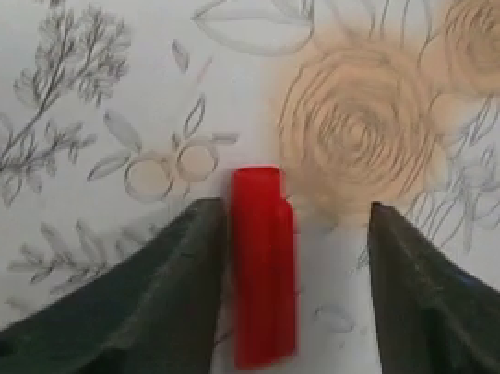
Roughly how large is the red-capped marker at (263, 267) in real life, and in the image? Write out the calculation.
Actual size ≈ 4.2 cm
Edges: (261, 168), (266, 365)
Size in pixels = √((266 - 261)² + (365 - 168)²) = 197 px
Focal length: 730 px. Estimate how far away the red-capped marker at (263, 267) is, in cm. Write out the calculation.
Depth = focal length · actual size / size in pixels = 730 · 4.2 / 197 = 15.6 cm
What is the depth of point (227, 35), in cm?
15.0
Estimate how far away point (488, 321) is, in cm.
8.6
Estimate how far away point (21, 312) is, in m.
0.139
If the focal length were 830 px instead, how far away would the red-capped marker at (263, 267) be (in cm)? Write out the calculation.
Depth = focal length · actual size / size in pixels = 830 · 4.2 / 197 = 17.7 cm
